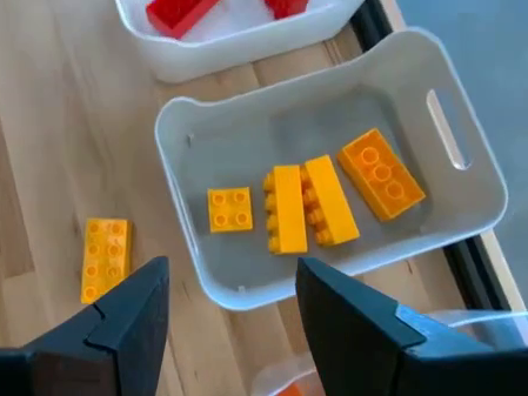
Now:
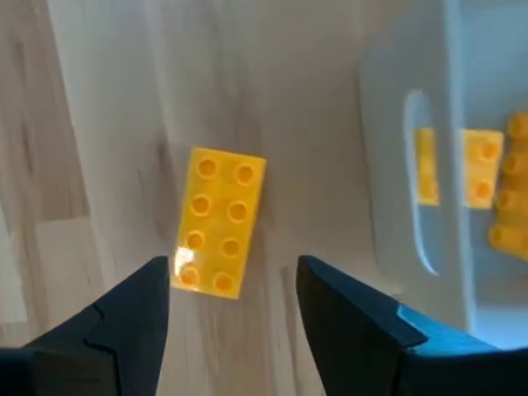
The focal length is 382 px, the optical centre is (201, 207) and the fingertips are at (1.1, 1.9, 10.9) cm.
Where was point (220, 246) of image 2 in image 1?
[106, 272]
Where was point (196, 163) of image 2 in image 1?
[89, 227]
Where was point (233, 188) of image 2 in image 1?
[110, 237]
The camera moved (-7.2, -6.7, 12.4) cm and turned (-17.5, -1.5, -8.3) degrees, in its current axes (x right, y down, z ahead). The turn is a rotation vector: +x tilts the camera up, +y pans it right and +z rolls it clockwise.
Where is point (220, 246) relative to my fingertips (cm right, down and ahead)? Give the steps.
Same point in image 1: (106, 272)
Lens distortion: small
Without the rotation = (106, 272) rotated by (17.5, 1.5, 8.3) degrees = (117, 141)
Disparity in y = 141 - 246 = -105 px
Pixels from centre = 141 - 207 = -66 px
Depth = (focal length * move down - pixels from centre * move ahead) / disparity = (382 * (-6.7) - (-66) * 12.4) / (-105) = (-2559.4 - (-818.4)) / (-105) = -1741 / (-105) = 16.6 cm
Right of the camera = (x - centre x) * depth / focal length = (220 - 201) * 16.6 / 382 = 0.8 cm
Down from the camera = (y - centre y) * depth / focal length = (246 - 207) * 16.6 / 382 = 1.7 cm
Offset = (right, down, depth) - fingertips = (0.8, 1.7, 16.6) - (1.1, 1.9, 10.9) = (-0.3, -0.2, 5.7) cm
If I closed now, would that point be between the fingertips? no
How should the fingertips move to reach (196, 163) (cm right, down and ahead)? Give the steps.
Same point in image 1: (89, 227)
Lens distortion: small
Without the rotation = (89, 227) rotated by (17.5, 1.5, 8.3) degrees = (103, 92)
Disparity in x = 103 - 196 = -93 px
Pixels from centre = 103 - 201 = -98 px
Depth = (focal length * move right - pixels from centre * move ahead) / disparity = (382 * (-7.2) - (-98) * 12.4) / (-93) = (-2750.4 - (-1215.2)) / (-93) = -1535.2 / (-93) = 16.5 cm
Right of the camera = (x - centre x) * depth / focal length = (196 - 201) * 16.5 / 382 = -0.2 cm
Down from the camera = (y - centre y) * depth / focal length = (163 - 207) * 16.5 / 382 = -1.9 cm
Offset = (right, down, depth) - fingertips = (-0.2, -1.9, 16.5) - (1.1, 1.9, 10.9) = (-1.3, -3.8, 5.6) cm
If I closed now, would that point be between the fingertips? no
